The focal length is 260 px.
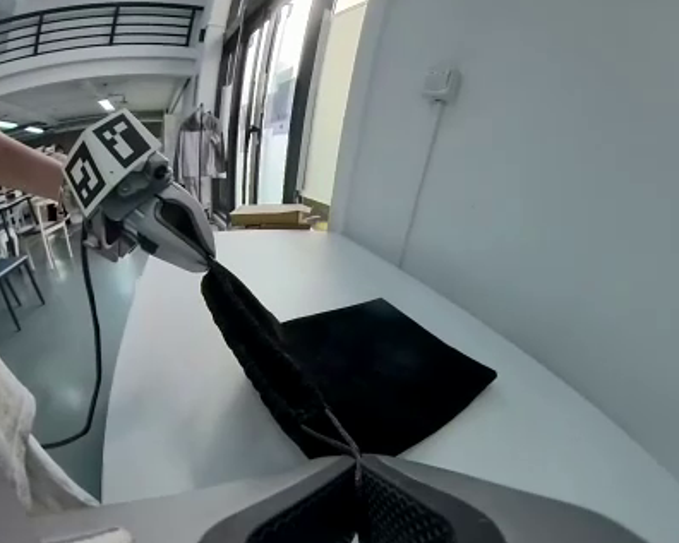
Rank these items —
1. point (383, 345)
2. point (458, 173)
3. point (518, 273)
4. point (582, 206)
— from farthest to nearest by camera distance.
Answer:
1. point (458, 173)
2. point (518, 273)
3. point (582, 206)
4. point (383, 345)

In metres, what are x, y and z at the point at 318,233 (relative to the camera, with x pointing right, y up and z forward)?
(-0.075, 0.133, 0.921)

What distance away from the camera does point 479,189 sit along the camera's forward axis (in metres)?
0.58

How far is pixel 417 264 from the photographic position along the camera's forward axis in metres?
0.75

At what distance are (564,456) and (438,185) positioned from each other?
2.150 ft

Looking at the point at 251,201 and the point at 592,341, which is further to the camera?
the point at 251,201

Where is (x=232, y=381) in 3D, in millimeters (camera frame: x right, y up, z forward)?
(-120, -117, 256)

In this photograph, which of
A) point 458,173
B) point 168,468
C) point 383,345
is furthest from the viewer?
point 458,173

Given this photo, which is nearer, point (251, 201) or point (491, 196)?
point (491, 196)

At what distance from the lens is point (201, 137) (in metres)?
2.97

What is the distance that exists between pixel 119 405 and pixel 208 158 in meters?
3.67

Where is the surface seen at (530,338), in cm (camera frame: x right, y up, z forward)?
(43.6, -13.6, 48.7)

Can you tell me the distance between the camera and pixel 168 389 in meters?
0.23

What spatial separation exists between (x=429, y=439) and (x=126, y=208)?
39.6 centimetres

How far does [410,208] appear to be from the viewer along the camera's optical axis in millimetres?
755

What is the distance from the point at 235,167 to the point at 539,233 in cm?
337.3

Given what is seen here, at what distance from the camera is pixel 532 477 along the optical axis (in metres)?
0.17

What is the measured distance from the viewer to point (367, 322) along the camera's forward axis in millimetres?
400

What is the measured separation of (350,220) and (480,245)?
51.5cm

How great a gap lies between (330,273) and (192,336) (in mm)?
335

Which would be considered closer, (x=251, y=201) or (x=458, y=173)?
(x=458, y=173)

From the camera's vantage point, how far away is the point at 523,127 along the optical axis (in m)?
0.47

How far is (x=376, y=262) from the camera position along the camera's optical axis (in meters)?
0.71
